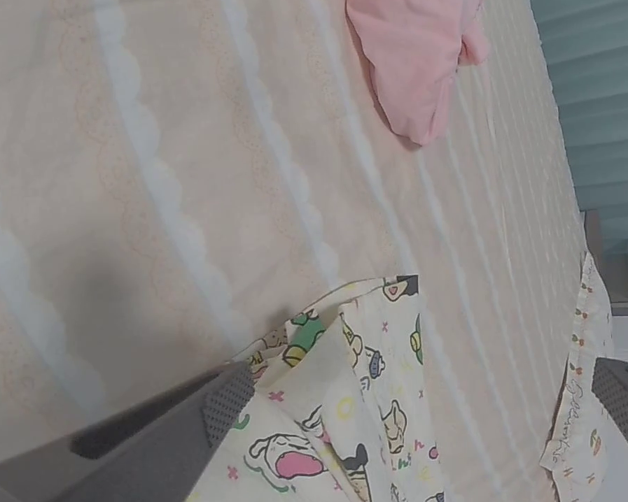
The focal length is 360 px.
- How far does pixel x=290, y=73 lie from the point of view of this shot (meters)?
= 0.230
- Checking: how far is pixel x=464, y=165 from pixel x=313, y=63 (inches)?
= 9.7
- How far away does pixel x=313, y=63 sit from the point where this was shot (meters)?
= 0.243
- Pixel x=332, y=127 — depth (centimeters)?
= 25.7
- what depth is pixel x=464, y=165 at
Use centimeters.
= 40.4
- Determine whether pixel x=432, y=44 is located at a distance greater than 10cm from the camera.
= Yes
